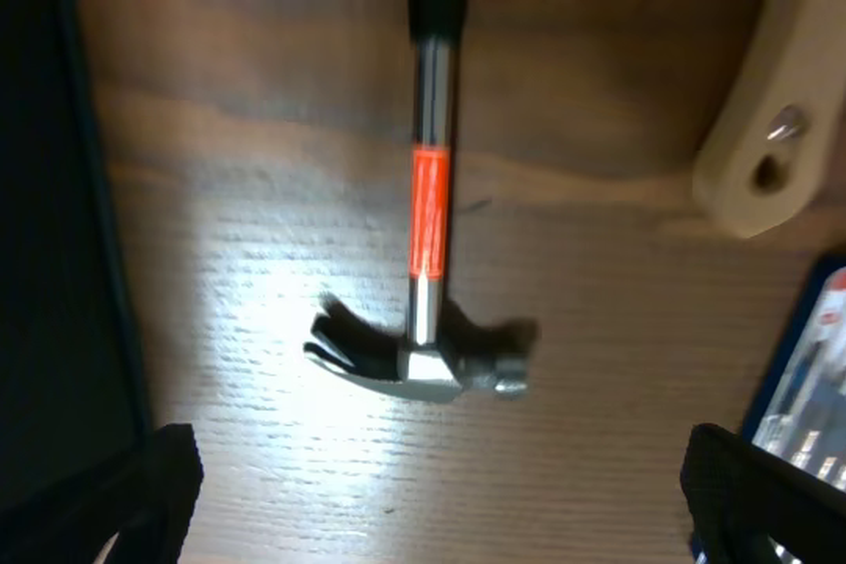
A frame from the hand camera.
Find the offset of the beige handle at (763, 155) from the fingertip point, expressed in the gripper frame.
Right 81 mm, up 47 mm, forward 56 mm.

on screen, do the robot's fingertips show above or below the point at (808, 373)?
Below.

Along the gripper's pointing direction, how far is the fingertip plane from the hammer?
About 57 mm.

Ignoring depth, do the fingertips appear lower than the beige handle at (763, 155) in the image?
Yes.

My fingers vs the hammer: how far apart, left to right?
Right 4 mm.

